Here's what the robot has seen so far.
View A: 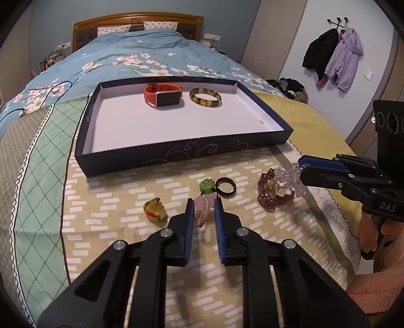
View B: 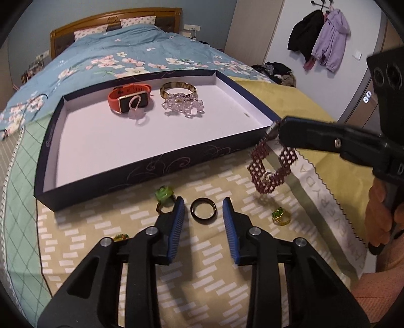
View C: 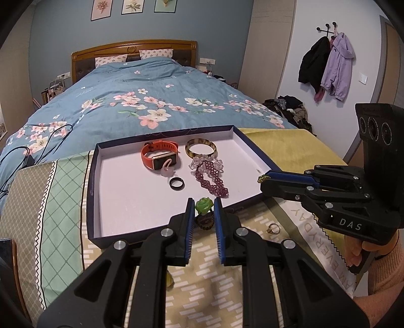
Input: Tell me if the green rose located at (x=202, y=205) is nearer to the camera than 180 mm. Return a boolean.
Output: true
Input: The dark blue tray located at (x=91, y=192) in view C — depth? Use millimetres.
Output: 167
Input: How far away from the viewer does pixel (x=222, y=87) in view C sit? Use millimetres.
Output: 1112
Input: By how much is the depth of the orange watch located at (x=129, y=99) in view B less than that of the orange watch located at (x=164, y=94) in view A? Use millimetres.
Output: 42
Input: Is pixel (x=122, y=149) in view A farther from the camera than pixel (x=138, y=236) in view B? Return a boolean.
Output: true
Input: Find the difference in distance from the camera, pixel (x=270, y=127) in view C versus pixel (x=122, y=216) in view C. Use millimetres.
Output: 481
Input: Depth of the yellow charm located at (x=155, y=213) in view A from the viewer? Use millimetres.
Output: 115
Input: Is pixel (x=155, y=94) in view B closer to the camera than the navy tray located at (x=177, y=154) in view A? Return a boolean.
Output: false
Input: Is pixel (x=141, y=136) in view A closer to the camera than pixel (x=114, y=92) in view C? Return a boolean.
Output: true
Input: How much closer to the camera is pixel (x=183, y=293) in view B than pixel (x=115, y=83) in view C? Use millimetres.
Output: 749
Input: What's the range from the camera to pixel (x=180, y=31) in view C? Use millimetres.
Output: 1580
